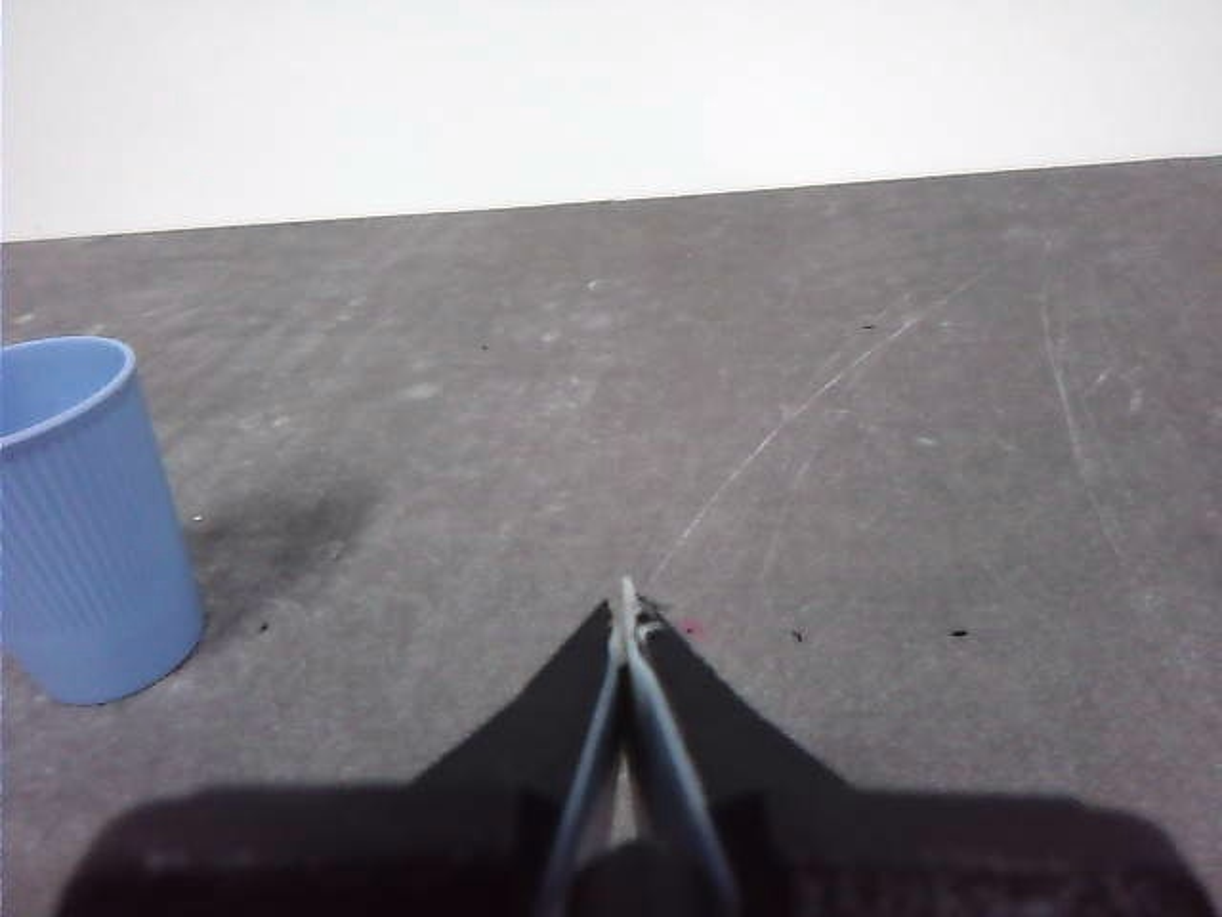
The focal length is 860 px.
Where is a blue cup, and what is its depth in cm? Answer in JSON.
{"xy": [100, 600], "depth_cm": 26.9}
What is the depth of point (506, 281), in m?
0.601
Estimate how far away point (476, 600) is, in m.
0.323
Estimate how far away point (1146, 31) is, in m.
0.633
